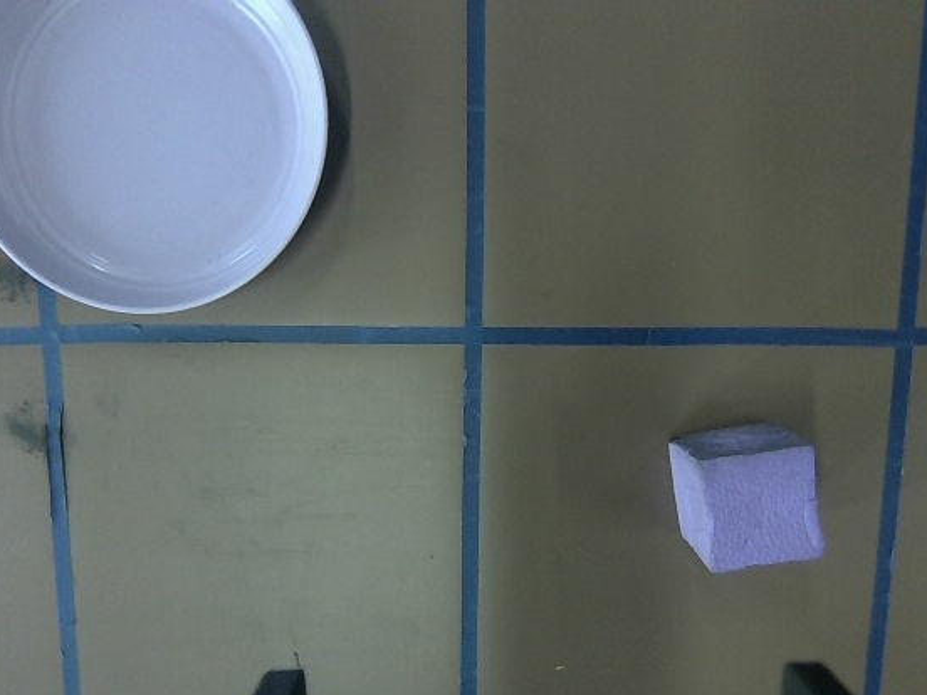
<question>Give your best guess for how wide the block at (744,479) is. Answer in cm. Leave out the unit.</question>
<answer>7.4</answer>
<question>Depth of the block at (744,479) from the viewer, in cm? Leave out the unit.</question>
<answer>37.9</answer>
